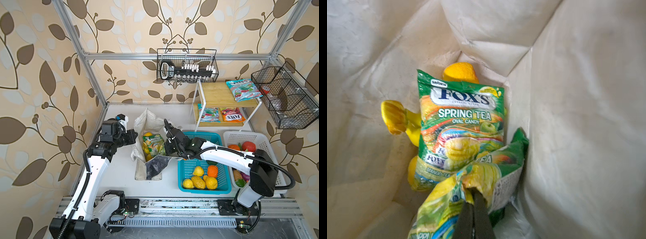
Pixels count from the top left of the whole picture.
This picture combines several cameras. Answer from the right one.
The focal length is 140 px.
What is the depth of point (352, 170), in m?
0.161
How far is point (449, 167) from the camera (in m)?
0.161
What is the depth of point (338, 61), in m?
0.125
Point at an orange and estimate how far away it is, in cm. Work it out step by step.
Position in the image: (459, 72)
Opposite edges: (444, 70), (475, 73)
Span in the image = √((475 − 444)² + (73 − 70)²) = 31 px
Real span ≈ 4.8 cm
Depth = focal length × real span / span in the image = 140 × 4.8 / 31 = 21.7 cm
